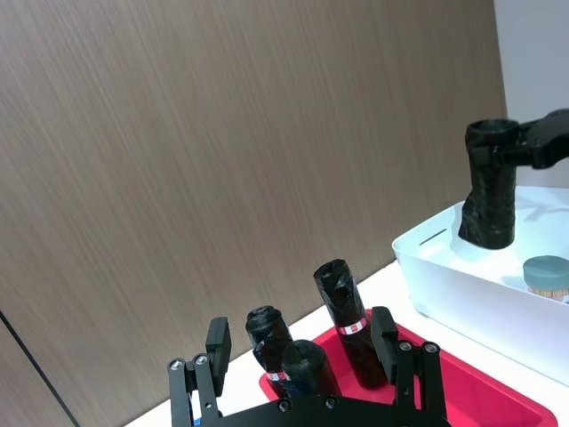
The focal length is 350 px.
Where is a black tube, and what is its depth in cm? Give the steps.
Position in the image: (334, 279)
Endpoints: (327, 262), (378, 385)
Apparent size = √((378 − 327)² + (385 − 262)²) = 133 px
Actual size ≈ 16.1 cm
Depth = focal length × actual size ÷ apparent size = 350 × 16.1 ÷ 133 = 42.4 cm
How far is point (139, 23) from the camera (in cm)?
45.8
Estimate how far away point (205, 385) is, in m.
0.147
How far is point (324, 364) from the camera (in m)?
0.286
